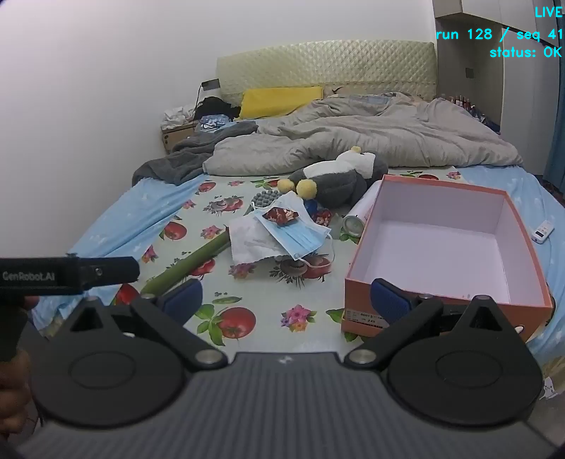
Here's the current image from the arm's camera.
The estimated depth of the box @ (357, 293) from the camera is 13 inches.
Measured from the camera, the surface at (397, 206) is 23 inches away.
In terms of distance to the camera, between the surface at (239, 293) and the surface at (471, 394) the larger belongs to the surface at (239, 293).
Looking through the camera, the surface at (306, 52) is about 69 inches away.
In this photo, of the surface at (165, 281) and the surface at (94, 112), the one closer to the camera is the surface at (165, 281).
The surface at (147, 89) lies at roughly 63 inches from the camera.
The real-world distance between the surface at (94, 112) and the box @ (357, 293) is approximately 67 inches.
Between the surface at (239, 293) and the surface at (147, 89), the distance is 73 inches.
